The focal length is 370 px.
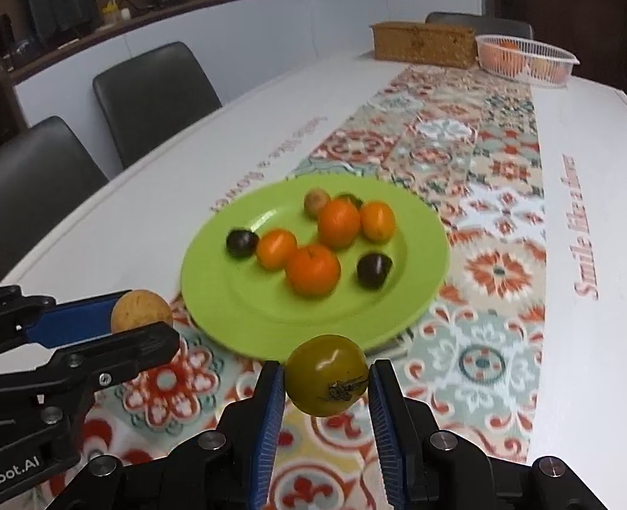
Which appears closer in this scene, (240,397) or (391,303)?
(240,397)

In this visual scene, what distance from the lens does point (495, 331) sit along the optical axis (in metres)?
0.235

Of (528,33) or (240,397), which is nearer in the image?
(240,397)

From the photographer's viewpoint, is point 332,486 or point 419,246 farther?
point 419,246

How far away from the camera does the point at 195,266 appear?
30.3 centimetres

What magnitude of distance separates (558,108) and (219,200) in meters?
0.625

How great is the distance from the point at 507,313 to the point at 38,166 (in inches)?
36.52

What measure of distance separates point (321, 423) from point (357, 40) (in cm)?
196.1

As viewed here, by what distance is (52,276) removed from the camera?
36.3 centimetres

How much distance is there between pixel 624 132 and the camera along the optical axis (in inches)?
18.66

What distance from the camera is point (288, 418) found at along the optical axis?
0.211 meters

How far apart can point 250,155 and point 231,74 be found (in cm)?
102.8

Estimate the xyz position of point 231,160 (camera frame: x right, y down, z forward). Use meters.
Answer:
(-0.113, -0.131, 0.493)

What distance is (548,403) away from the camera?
0.187m

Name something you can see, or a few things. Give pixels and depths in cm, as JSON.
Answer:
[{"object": "yellow-green fruit", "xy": [326, 373], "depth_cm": 11.4}]

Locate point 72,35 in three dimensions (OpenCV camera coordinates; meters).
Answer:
(-0.892, -0.817, 0.968)

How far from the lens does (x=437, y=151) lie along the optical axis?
44.0 cm

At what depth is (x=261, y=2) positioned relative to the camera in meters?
1.336
